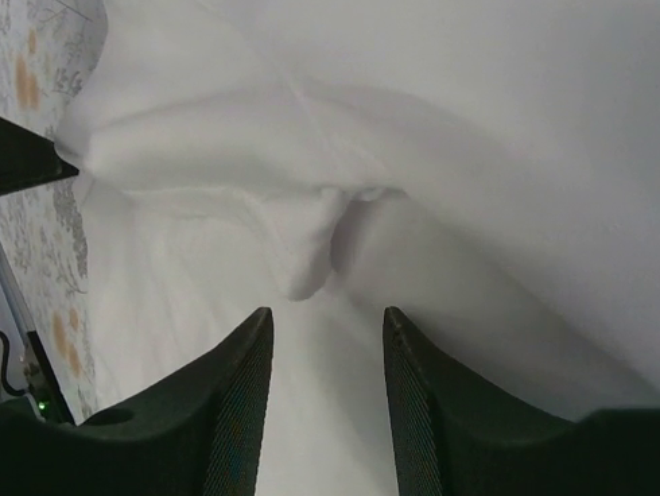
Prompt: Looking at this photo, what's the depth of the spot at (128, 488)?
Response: 5.1 centimeters

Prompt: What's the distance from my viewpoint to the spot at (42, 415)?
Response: 47.3 centimeters

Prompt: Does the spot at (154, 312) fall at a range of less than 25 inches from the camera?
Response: Yes

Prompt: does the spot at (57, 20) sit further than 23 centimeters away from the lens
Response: Yes

